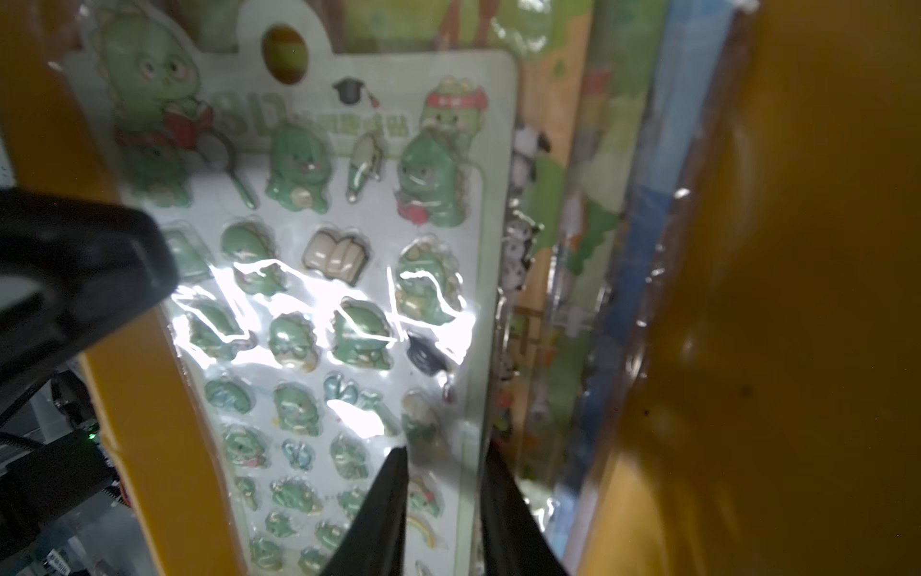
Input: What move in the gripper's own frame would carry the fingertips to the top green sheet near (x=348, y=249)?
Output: left by 2.4cm / up by 6.0cm / forward by 0.9cm
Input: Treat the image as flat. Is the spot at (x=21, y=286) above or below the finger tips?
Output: above
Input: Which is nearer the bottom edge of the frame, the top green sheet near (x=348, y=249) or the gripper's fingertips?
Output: the gripper's fingertips
